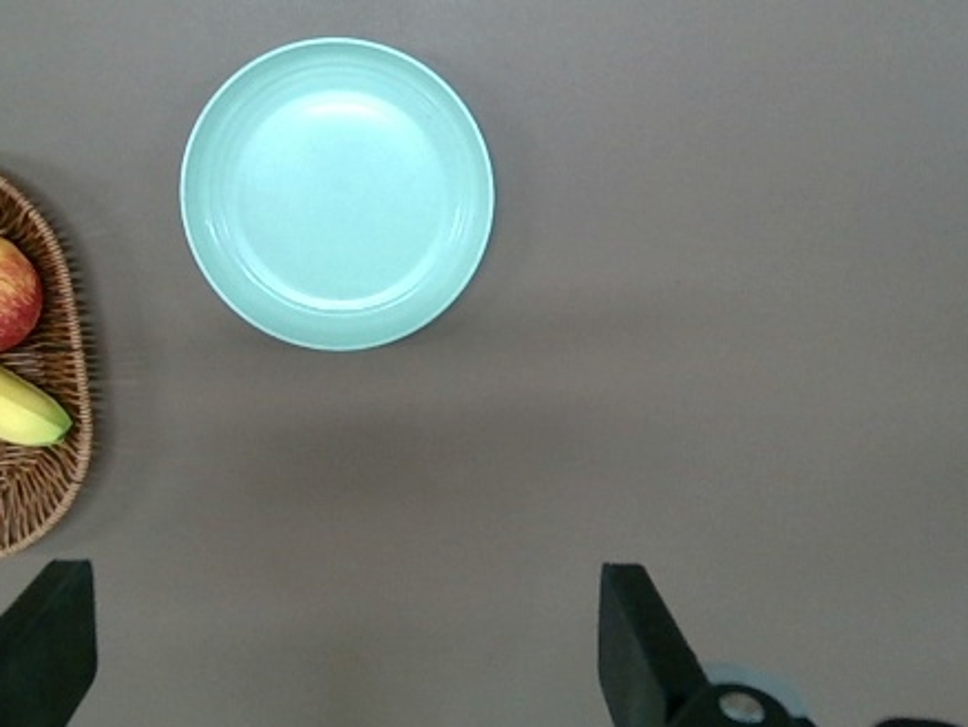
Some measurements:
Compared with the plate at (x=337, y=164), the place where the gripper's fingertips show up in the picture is lower.
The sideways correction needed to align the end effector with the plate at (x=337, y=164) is 3.4 centimetres to the left.
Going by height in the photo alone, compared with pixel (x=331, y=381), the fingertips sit lower.
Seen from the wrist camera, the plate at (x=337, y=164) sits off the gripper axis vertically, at 8.7 centimetres up.
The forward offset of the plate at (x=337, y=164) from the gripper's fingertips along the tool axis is 40.3 centimetres.
